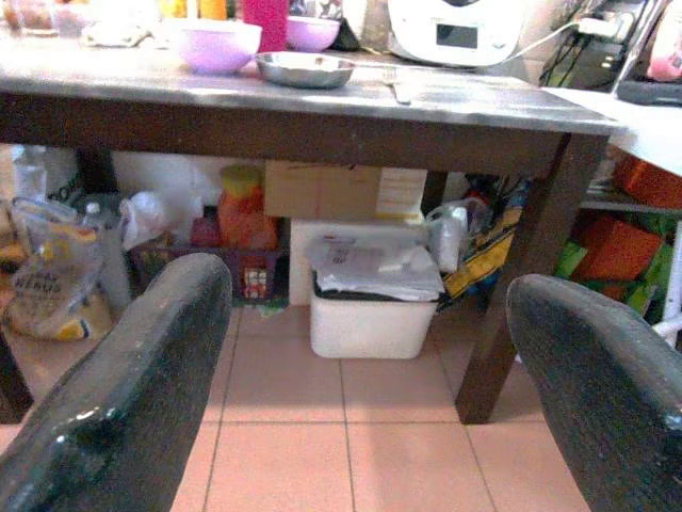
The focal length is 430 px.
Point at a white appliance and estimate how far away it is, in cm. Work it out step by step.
Location: (469, 26)
Edges: (391, 33), (520, 33)
Span in the image = 520 - 391 = 129 px
Real span: about 28.3 cm
Distance = focal length * real span / span in the image = 430 * 28.3 / 129 = 94.3 cm
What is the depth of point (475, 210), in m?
1.204
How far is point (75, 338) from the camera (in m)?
1.138
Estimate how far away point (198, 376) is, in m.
0.080
